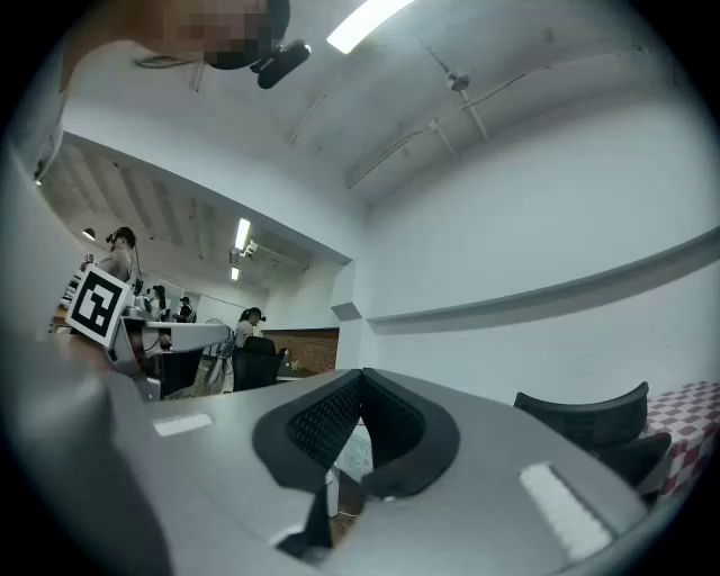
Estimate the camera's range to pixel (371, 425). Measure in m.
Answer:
0.091 meters
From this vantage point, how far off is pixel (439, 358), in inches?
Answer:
45.5 inches
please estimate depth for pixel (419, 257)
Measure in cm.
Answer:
142.2 centimeters
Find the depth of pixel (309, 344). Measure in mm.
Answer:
2715 millimeters
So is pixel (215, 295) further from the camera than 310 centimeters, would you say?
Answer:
yes
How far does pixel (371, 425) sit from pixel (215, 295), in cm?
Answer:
690.9 centimeters
